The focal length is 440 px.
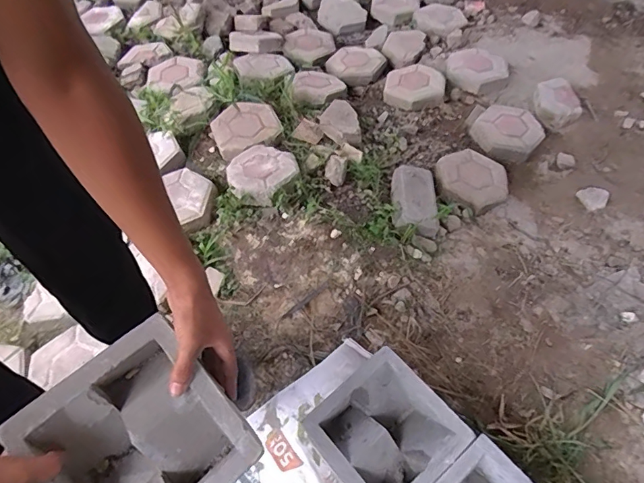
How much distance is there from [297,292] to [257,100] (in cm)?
66.5

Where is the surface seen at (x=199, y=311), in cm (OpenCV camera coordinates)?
(-13.7, 7.9, 49.8)

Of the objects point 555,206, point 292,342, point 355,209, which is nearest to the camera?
point 292,342

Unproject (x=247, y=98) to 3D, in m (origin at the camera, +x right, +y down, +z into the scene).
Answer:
(-0.237, -0.451, 1.405)

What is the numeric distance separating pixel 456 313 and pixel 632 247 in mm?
593

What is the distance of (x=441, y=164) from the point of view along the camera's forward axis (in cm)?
130.1

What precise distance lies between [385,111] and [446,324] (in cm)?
77.5

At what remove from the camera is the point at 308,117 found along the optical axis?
143.1 centimetres

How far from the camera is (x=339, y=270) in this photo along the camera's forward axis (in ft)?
3.60

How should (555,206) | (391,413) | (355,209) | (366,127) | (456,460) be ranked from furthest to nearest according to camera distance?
1. (366,127)
2. (555,206)
3. (355,209)
4. (391,413)
5. (456,460)

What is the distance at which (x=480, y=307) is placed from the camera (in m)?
1.04

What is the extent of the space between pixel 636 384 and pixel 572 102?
3.171 feet

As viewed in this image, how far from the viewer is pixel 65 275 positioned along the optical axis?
24.68 inches

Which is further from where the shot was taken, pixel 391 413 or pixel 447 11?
pixel 447 11

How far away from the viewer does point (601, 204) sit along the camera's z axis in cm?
130.4

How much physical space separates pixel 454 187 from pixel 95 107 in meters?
1.04

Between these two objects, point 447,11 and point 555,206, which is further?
point 447,11

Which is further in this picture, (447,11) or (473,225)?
(447,11)

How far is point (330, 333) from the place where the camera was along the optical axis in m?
1.02

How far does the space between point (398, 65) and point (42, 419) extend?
1519mm

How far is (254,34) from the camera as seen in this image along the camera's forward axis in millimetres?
1679

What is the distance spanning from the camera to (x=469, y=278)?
1.08 m

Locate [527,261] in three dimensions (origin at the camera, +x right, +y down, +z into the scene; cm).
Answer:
(53.6, 5.2, 116.3)
